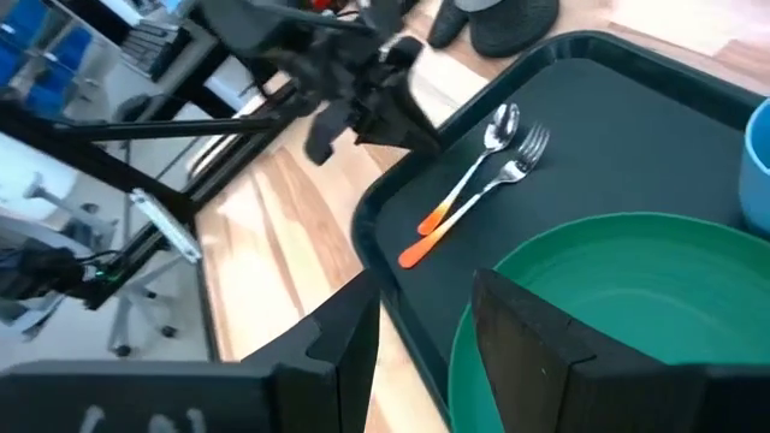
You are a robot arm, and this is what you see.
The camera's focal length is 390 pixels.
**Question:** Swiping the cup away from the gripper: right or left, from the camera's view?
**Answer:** right

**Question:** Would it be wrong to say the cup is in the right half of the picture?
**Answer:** no

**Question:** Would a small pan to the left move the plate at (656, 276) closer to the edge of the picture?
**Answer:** yes

